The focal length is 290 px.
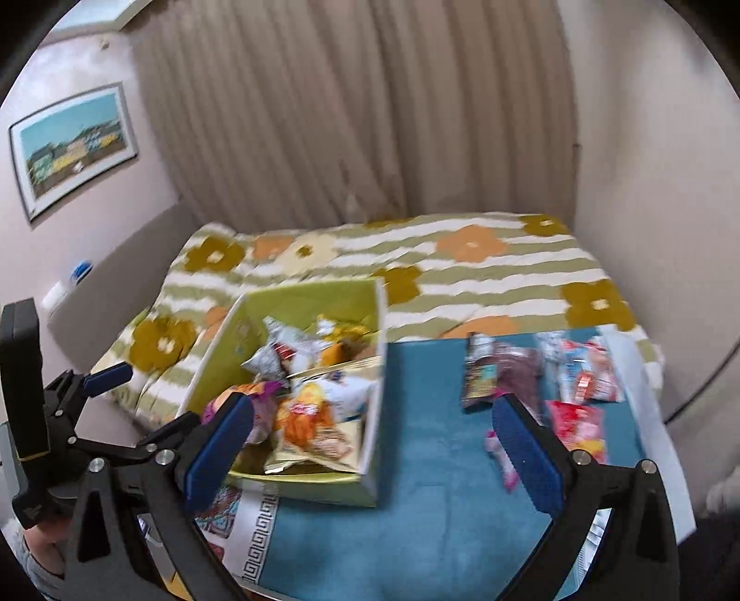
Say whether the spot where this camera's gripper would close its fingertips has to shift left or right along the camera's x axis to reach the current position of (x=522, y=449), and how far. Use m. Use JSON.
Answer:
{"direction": "right", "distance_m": 0.052}

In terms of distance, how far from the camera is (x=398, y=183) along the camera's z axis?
1.22 meters

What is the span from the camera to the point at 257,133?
1.10 m

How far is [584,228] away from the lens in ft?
3.29

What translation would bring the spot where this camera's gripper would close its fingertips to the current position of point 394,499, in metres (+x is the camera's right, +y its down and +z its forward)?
(0.028, 0.180, 0.153)

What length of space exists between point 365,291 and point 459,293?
0.46 metres

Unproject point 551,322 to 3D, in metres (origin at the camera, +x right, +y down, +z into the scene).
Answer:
(0.485, 0.019, 0.647)

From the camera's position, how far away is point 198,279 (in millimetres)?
1003

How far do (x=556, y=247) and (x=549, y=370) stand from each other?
758mm

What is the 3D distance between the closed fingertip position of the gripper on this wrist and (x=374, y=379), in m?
0.15

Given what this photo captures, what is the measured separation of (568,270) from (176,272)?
152.3 centimetres

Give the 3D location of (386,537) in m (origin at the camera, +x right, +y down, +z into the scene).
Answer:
(0.018, 0.250, 0.248)

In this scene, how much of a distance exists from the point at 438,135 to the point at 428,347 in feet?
3.50

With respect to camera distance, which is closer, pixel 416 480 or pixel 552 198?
pixel 416 480

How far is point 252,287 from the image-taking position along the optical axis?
3.385 feet

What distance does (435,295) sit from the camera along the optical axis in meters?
0.82

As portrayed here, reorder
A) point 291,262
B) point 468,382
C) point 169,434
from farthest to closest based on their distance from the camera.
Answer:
point 291,262 → point 468,382 → point 169,434

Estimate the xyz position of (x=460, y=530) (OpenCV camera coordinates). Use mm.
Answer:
(101, 240, 239)

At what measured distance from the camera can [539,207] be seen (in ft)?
3.81

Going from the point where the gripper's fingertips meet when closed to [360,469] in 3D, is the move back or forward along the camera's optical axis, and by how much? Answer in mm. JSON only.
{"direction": "forward", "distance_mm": 86}

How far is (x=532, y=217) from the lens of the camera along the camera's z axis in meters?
1.09

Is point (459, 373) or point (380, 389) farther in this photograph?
point (459, 373)

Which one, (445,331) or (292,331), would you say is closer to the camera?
(292,331)

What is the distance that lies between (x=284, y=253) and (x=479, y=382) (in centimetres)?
102.3

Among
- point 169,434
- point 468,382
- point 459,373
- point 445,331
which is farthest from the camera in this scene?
point 445,331

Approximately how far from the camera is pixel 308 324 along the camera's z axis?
481 millimetres

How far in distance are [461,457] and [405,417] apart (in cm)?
9.5
